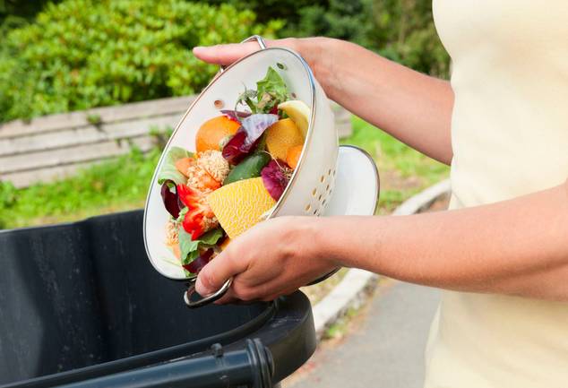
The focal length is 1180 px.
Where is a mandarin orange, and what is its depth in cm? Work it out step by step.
Location: (214, 133)
Edge pixels: (195, 146), (233, 120)
Size in pixels = sqrt((233 - 195)^2 + (146 - 120)^2) = 46 px
Actual size: about 4.8 cm
Distance from the camera = focal length * actual size / size in pixels = 1180 * 4.8 / 46 = 123.1 cm
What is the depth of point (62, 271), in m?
1.372
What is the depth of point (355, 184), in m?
1.223
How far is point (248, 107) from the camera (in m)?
1.252
